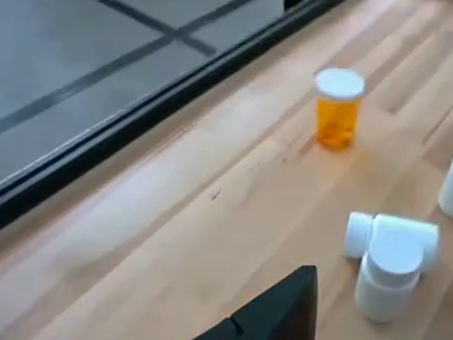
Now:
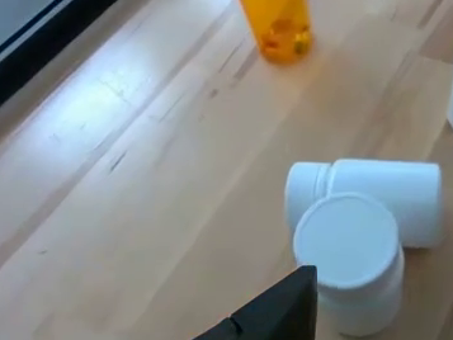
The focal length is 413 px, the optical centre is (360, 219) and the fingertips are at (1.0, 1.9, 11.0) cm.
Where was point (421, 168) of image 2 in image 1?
[429, 226]
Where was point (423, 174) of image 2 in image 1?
[430, 230]
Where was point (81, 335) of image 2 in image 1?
[193, 302]
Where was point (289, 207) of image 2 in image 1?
[349, 237]
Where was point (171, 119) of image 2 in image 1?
[254, 173]
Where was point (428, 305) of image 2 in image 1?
[422, 309]
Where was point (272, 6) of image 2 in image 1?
[333, 115]
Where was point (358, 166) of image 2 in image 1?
[393, 219]
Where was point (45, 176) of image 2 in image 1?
[162, 197]
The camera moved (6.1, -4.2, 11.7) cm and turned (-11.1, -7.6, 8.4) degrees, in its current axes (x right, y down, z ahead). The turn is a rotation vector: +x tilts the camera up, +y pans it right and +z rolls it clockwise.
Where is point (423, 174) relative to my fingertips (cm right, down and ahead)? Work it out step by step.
In image 1: (430, 230)
Lens distortion: small
Corrected for the turn = (430, 230) rotated by (11.1, 7.6, -8.4) degrees = (484, 133)
Parallax in x = 484 - 423 = 61 px
Pixels from centre = 484 - 360 = 124 px
Depth = (focal length × move right - pixels from centre × move ahead) / parallax = (413 × 6.1 - 124 × 11.7) / 61 = (2519.3 - 1450.8) / 61 = 1068.5 / 61 = 17.5 cm
Right of the camera = (x - centre x) × depth / focal length = (423 - 360) × 17.5 / 413 = 2.7 cm
Down from the camera = (y - centre y) × depth / focal length = (174 - 219) × 17.5 / 413 = -1.9 cm
Offset = (right, down, depth) - fingertips = (2.7, -1.9, 17.5) - (1.0, 1.9, 11.0) = (1.7, -3.8, 6.5) cm
Would the fingertips close on that exact spot? no
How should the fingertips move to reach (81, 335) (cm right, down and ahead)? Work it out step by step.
In image 1: (193, 302)
Lens distortion: small
Corrected for the turn = (193, 302) rotated by (11.1, 7.6, -8.4) degrees = (264, 237)
Parallax in x = 264 - 81 = 183 px
Pixels from centre = 264 - 360 = -96 px
Depth = (focal length × move right - pixels from centre × move ahead) / parallax = (413 × 6.1 - (-96) × 11.7) / 183 = (2519.3 - (-1123.2)) / 183 = 3642.5 / 183 = 19.9 cm
Right of the camera ≈ -13.6 cm
Down from the camera ≈ 5.7 cm
Offset = (right, down, depth) - fingertips = (-13.6, 5.7, 19.9) - (1.0, 1.9, 11.0) = (-14.6, 3.8, 8.9) cm
Would the fingertips close on that exact spot? no
